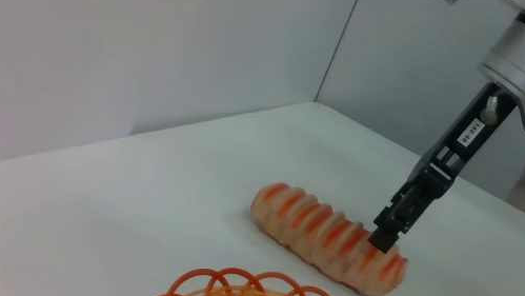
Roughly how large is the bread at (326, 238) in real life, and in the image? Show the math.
Physical size ≈ 14.0 cm
Opposite edges: (257, 192), (397, 286)
Apparent size = √((397 − 257)² + (286 − 192)²) = 169 px
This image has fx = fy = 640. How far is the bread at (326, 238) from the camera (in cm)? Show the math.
Depth = focal length × physical size / apparent size = 640 × 14.0 / 169 = 53.0 cm
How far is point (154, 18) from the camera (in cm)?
54.8
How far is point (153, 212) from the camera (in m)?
0.512
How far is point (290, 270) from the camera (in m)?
0.510
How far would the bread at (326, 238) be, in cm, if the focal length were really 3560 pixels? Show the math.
Depth = focal length × physical size / apparent size = 3560 × 14.0 / 169 = 294.9 cm
